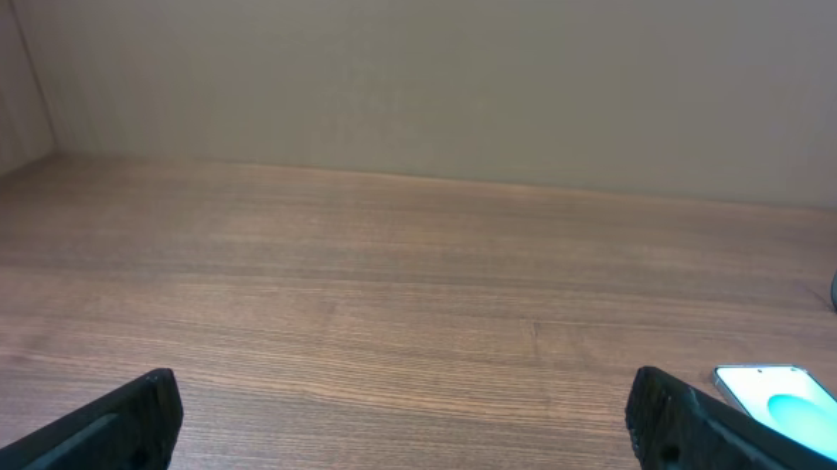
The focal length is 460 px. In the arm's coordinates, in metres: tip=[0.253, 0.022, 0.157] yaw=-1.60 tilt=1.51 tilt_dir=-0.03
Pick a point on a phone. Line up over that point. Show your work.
Phone: pixel (789, 402)
Going straight down, the gripper lands: below the image
Offset right in the image ≈ 0.271 m
Offset up in the image ≈ 0.147 m
Image right, in the arm's axes = (cos(yaw), sin(yaw)) = (cos(-1.60), sin(-1.60)) = (-0.029, -1.000)
Image up, in the arm's axes = (-sin(yaw), cos(yaw)) = (1.000, -0.029)
Move = offset right × image right + offset up × image up = 0.271 × (-0.029, -1.000) + 0.147 × (1.000, -0.029) = (0.139, -0.275) m
Goal = tip + move = (0.253, 0.022) + (0.139, -0.275) = (0.392, -0.253) m
Distance to move = √(0.139² + (-0.275)²) = 0.308 m
Lined up before the move (within 0.02 m)? 0.308 ≥ 0.02, so no
